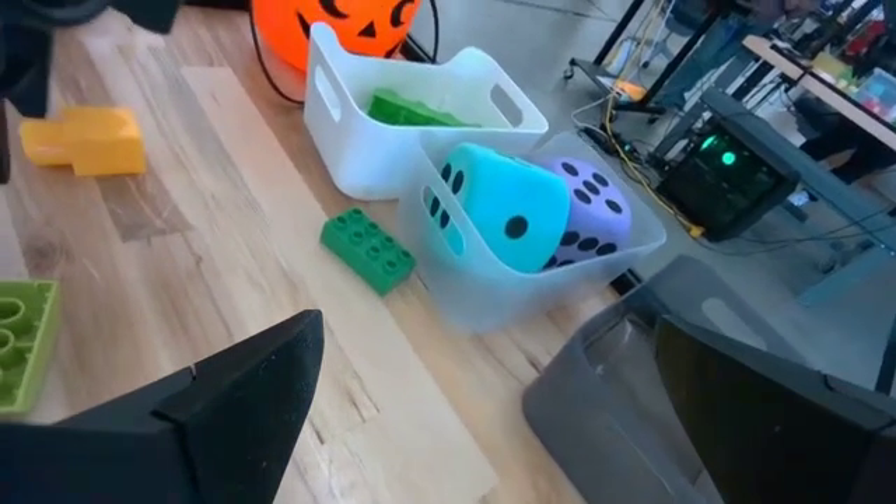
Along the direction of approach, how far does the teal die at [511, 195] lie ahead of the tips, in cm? 19.8 cm
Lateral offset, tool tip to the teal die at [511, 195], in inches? right: 1.2 in
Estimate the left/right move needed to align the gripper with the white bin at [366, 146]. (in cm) left: 7.1 cm
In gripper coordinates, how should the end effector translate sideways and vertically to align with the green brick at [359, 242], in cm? left: 7.3 cm / down: 4.9 cm
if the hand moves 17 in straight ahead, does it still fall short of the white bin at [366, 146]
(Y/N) N
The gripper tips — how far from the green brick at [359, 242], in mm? 223 mm
